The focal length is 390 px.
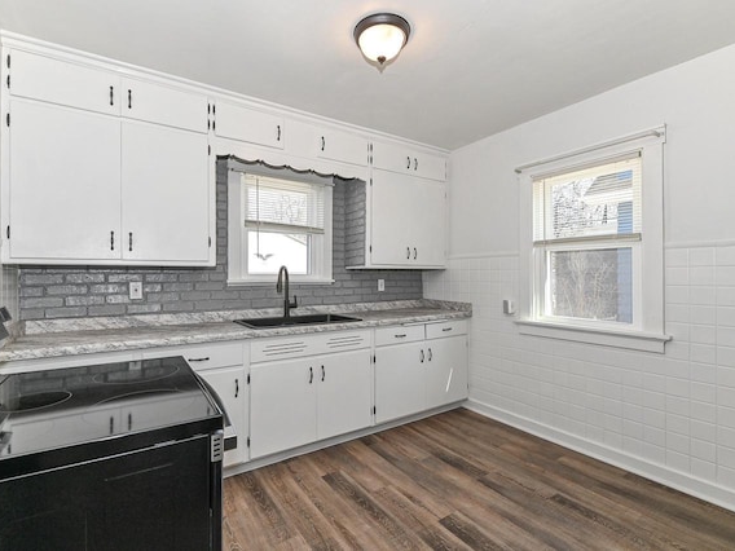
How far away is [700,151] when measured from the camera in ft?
7.45

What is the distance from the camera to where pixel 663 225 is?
2415 millimetres

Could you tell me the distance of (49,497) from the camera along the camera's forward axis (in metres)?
0.85

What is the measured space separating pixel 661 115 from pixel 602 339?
1.46 m

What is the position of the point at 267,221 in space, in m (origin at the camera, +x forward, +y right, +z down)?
(3.16, -0.83, -0.44)

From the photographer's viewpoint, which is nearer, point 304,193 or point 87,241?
point 87,241

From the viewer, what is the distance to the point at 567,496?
7.36ft

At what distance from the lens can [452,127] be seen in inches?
127

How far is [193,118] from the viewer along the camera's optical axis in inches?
96.9

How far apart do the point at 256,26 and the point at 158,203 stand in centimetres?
118

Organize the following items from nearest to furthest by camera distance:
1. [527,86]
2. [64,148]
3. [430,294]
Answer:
1. [64,148]
2. [527,86]
3. [430,294]

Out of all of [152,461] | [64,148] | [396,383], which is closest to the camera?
[152,461]

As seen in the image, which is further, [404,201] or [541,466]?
[404,201]

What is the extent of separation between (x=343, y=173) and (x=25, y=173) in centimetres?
201

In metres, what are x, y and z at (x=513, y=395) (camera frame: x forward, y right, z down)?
(3.29, 1.22, 1.01)

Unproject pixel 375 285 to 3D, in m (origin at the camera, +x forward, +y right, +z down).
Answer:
(3.80, 0.08, 0.10)

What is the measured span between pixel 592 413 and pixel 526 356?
60 centimetres

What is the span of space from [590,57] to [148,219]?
2.77 meters

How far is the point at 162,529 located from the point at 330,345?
71.6 inches

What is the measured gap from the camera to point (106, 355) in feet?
6.44

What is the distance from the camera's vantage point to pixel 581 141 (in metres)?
2.81

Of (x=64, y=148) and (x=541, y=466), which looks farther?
(x=541, y=466)

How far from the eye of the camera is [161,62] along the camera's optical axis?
221 centimetres
